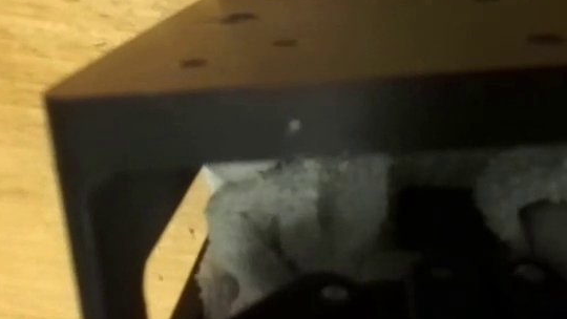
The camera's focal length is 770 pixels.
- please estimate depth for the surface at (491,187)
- 0.165 m
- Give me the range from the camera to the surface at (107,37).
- 0.232 m
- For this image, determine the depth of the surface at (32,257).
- 0.257 m
